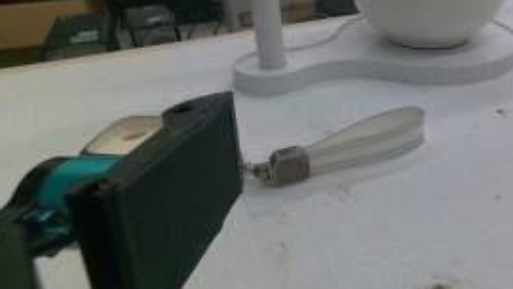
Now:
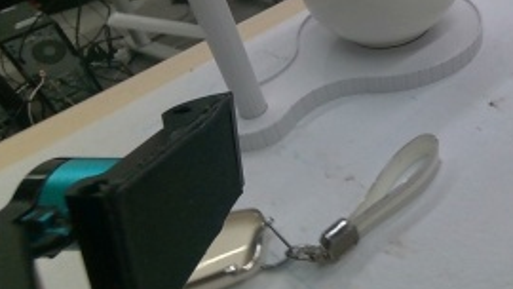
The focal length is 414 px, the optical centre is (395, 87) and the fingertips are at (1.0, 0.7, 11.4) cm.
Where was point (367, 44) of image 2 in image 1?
[399, 42]
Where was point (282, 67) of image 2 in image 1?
[313, 43]
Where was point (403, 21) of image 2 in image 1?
[436, 19]
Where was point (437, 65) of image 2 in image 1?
[457, 67]
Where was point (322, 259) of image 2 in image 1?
[265, 177]
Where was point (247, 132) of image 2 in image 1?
[258, 75]
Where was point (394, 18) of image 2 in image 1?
[427, 14]
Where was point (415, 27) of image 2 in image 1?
[447, 30]
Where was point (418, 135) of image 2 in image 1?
[406, 107]
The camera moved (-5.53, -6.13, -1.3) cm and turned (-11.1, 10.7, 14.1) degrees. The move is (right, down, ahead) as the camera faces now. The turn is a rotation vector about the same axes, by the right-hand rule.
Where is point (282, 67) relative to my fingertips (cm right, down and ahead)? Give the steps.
In image 1: (313, 43)
Lens distortion: small
Corrected for the turn = (313, 43) rotated by (11.1, -10.7, -14.1) degrees = (205, -12)
Disparity in y = -12 - 67 = -79 px
Pixels from centre = -12 - 87 = -99 px
Depth = (focal length * move down - pixels from centre * move ahead) / disparity = (414 * (-6.13) - (-99) * (-1.3)) / (-79) = (-2537.82 - 128.7) / (-79) = -2666.52 / (-79) = 33.8 cm
Right of the camera = (x - centre x) * depth / focal length = (282 - 395) * 33.8 / 414 = -9.2 cm
Down from the camera = (y - centre y) * depth / focal length = (67 - 87) * 33.8 / 414 = -1.6 cm
From the fingertips = (right, down, depth) - fingertips = (-9.2, -1.6, 33.8) - (1.0, 0.7, 11.4) = (-10.2, -2.3, 22.4) cm
Between the fingers? no
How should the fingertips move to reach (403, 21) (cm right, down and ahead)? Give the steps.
In image 1: (436, 19)
Lens distortion: small
Corrected for the turn = (436, 19) rotated by (11.1, -10.7, -14.1) degrees = (330, -66)
Disparity in y = -66 - 21 = -87 px
Pixels from centre = -66 - 87 = -153 px
Depth = (focal length * move down - pixels from centre * move ahead) / disparity = (414 * (-6.13) - (-153) * (-1.3)) / (-87) = (-2537.82 - 198.9) / (-87) = -2736.72 / (-87) = 31.5 cm
Right of the camera = (x - centre x) * depth / focal length = (403 - 395) * 31.5 / 414 = 0.6 cm
Down from the camera = (y - centre y) * depth / focal length = (21 - 87) * 31.5 / 414 = -5.0 cm
From the fingertips = (right, down, depth) - fingertips = (0.6, -5.0, 31.5) - (1.0, 0.7, 11.4) = (-0.4, -5.7, 20.1) cm
Between the fingers? no
